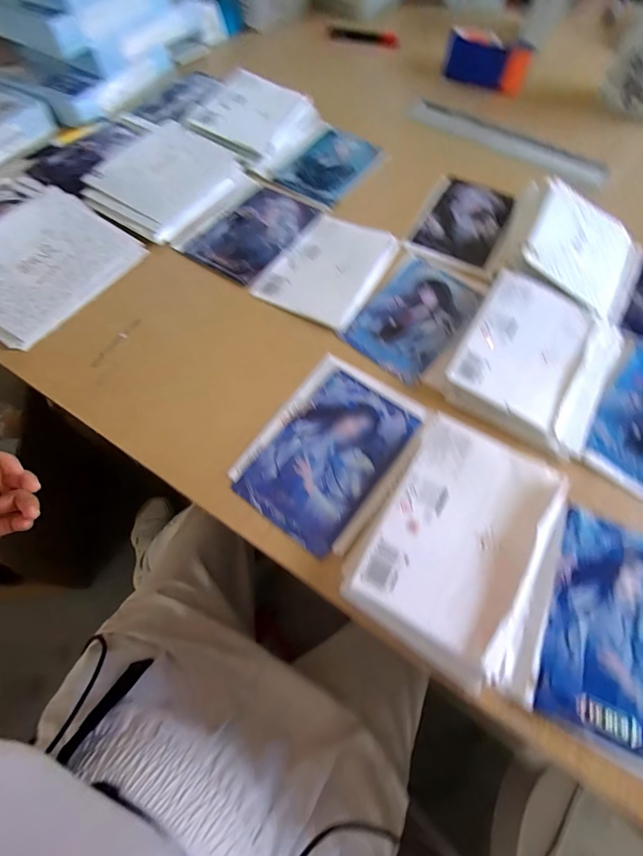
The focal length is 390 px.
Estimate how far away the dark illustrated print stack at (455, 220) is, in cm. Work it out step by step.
Opposite edges: (478, 184), (444, 261)
True size ≈ 11.8 cm
Size in pixels = sqrt((478 - 444)^2 + (261 - 184)^2) = 84 px
Distance from the camera = focal length * true size / size in pixels = 390 * 11.8 / 84 = 54.8 cm
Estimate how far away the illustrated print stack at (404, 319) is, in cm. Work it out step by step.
Opposite edges: (452, 275), (380, 367)
True size ≈ 13.9 cm
Size in pixels = sqrt((452 - 380)^2 + (367 - 275)^2) = 117 px
Distance from the camera = focal length * true size / size in pixels = 390 * 13.9 / 117 = 46.3 cm
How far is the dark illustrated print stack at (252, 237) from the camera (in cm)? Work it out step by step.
Opposite edges: (181, 252), (324, 211)
True size ≈ 19.8 cm
Size in pixels = sqrt((324 - 181)^2 + (252 - 211)^2) = 149 px
Distance from the camera = focal length * true size / size in pixels = 390 * 19.8 / 149 = 51.8 cm
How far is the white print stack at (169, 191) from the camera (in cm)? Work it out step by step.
Opposite edges: (111, 220), (223, 147)
True size ≈ 18.9 cm
Size in pixels = sqrt((223 - 111)^2 + (220 - 147)^2) = 134 px
Distance from the camera = focal length * true size / size in pixels = 390 * 18.9 / 134 = 55.0 cm
